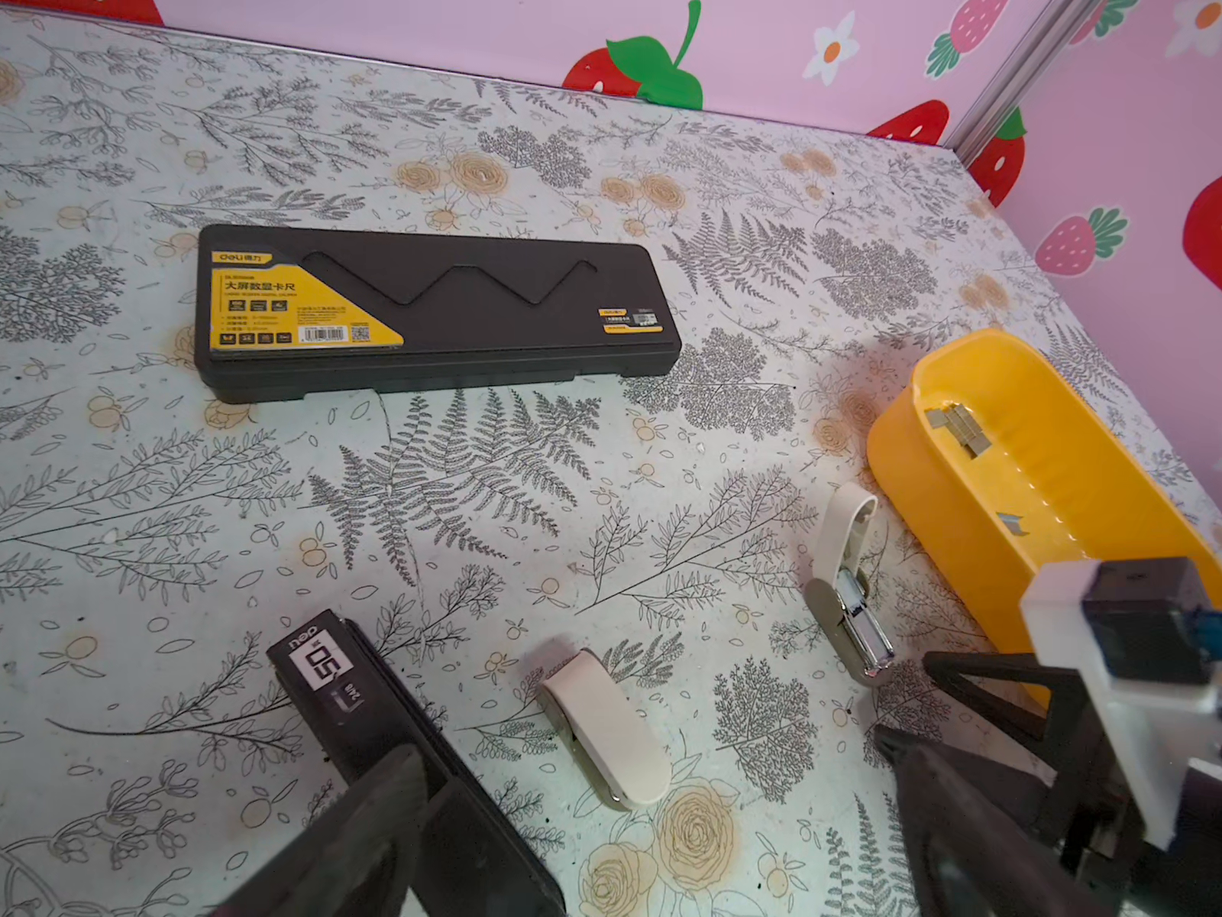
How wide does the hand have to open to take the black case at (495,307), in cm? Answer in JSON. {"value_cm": 9.1}
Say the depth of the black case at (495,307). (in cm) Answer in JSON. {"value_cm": 29.6}
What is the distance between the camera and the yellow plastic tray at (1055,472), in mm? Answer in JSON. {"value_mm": 396}
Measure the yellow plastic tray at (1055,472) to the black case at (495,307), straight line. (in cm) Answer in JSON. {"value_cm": 42.1}
